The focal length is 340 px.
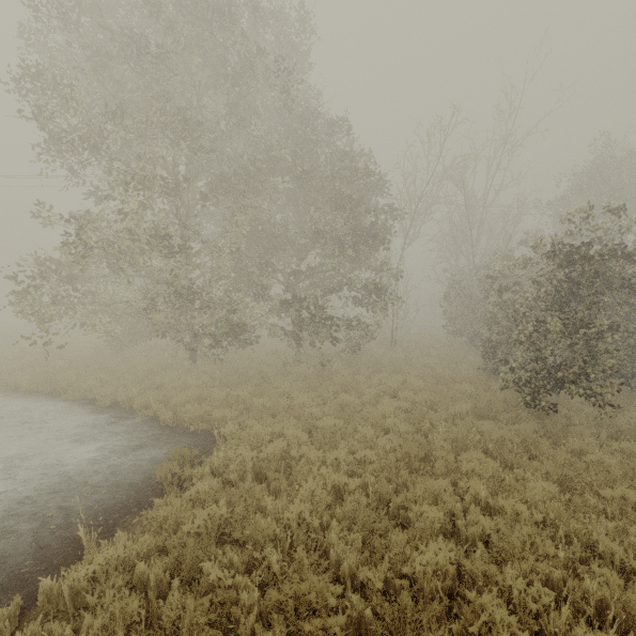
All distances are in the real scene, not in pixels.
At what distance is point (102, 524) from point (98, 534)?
273 millimetres

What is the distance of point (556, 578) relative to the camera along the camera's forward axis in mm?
4235

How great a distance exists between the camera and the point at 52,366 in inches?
580

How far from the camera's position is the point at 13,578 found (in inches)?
177

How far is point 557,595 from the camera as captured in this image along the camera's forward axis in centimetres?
418

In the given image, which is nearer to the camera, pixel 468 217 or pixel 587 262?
pixel 587 262

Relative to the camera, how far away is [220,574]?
4.09 m

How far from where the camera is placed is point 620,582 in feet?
13.4

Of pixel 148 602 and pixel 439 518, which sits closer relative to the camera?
pixel 148 602

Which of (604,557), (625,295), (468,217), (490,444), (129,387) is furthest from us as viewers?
(468,217)

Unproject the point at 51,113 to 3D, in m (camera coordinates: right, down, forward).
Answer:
(-7.24, -5.56, 9.34)

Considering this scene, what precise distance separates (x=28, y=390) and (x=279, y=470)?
36.6 feet

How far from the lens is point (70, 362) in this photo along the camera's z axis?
635 inches

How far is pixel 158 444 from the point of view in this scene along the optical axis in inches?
336

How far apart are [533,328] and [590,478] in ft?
14.4

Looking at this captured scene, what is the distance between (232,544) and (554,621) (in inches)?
160

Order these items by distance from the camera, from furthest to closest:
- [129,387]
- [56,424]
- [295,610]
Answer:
1. [129,387]
2. [56,424]
3. [295,610]

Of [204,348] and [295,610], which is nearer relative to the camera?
[295,610]

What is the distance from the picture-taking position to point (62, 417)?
10.4m

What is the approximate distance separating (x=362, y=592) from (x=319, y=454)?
257 cm

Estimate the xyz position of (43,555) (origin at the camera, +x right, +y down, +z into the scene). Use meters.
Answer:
(-3.91, 3.38, 4.89)

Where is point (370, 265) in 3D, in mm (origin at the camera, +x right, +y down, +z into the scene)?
(2608, -2597, 16968)

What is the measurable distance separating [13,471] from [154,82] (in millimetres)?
12097
